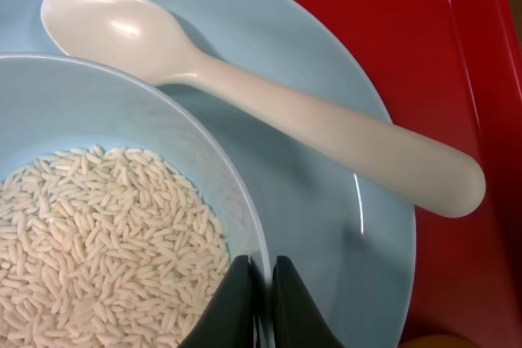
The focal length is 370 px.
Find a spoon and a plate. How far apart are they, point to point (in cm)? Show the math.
Spoon: at (110, 29), depth ≈ 12.2 cm
Plate: at (338, 223), depth ≈ 13.4 cm
Difference in the image plane ≈ 10.3 cm
Depth difference = 13.4 - 12.2 = 1.2 cm
Straight-line distance = sqrt(difference in the image plane^2 + depth difference^2) = sqrt(10.3^2 + 1.2^2) = 10.4 cm
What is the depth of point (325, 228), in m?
0.133
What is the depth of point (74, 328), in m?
0.114
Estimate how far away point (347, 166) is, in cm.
12.0
